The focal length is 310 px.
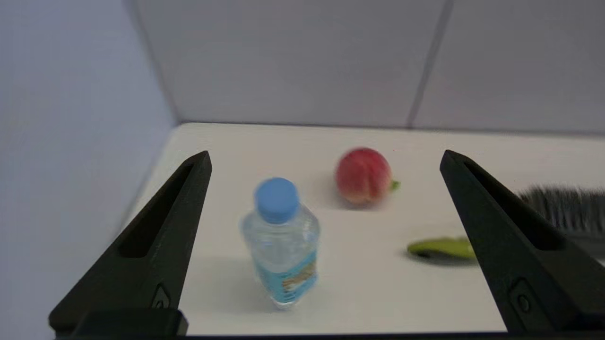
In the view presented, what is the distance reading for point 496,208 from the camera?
0.287ft

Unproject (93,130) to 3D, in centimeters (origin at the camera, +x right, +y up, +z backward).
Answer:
(-24.6, 5.0, -34.8)

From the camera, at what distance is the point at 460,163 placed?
109 millimetres

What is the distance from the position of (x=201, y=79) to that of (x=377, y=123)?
0.976 feet

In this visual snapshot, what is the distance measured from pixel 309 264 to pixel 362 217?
153mm

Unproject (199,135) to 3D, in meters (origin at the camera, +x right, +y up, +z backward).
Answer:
(-0.185, 0.066, -0.521)

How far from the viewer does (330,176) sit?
0.460 meters

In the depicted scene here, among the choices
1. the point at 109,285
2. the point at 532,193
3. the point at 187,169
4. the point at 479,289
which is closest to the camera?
the point at 109,285

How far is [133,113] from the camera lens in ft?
1.369

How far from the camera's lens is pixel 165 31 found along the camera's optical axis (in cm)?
42.3

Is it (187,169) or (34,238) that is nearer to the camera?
(187,169)

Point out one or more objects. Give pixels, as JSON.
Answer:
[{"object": "soda water", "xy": [281, 241]}]

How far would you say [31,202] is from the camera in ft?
0.909

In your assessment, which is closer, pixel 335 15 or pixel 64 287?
pixel 64 287

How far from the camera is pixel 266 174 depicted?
18.22 inches

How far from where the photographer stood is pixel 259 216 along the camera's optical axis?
0.235m

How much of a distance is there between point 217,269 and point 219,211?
0.275 ft

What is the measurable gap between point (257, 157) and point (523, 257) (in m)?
0.434
